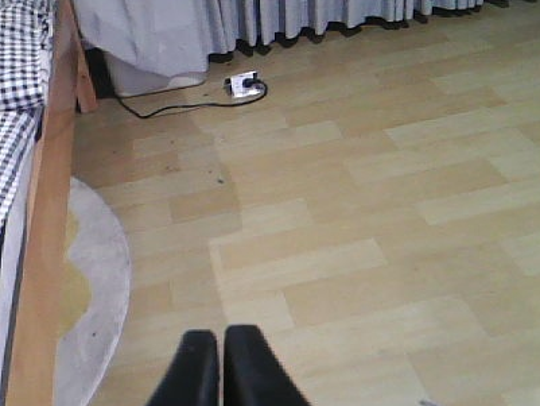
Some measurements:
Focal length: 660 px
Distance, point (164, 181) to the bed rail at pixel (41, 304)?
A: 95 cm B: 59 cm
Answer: A
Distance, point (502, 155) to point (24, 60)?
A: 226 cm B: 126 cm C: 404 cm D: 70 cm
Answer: B
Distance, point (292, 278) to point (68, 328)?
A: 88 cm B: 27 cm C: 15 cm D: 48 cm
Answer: D
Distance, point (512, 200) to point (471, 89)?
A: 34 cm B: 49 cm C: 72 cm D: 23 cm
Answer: C
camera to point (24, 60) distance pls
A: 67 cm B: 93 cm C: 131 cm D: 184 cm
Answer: C
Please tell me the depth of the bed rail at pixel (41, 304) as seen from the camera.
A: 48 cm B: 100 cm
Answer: B
